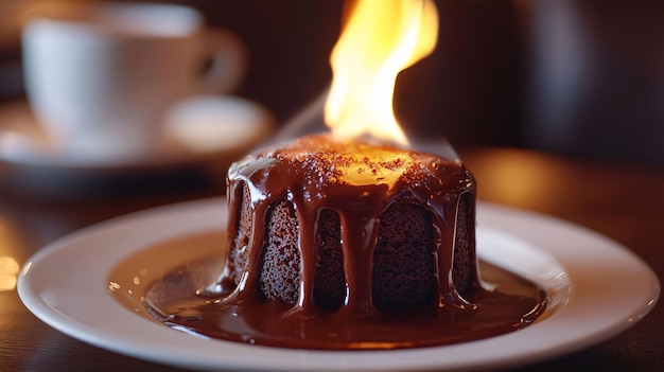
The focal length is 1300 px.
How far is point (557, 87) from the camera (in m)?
0.784
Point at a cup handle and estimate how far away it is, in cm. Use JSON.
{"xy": [223, 62], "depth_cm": 68.0}
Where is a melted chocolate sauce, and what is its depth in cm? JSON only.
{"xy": [360, 222], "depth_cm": 37.3}
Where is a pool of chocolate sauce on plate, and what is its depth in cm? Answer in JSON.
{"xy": [339, 324], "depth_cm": 36.3}
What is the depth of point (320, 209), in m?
0.375
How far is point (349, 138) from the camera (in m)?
0.424
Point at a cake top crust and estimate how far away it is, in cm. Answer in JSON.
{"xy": [350, 166], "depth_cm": 38.5}
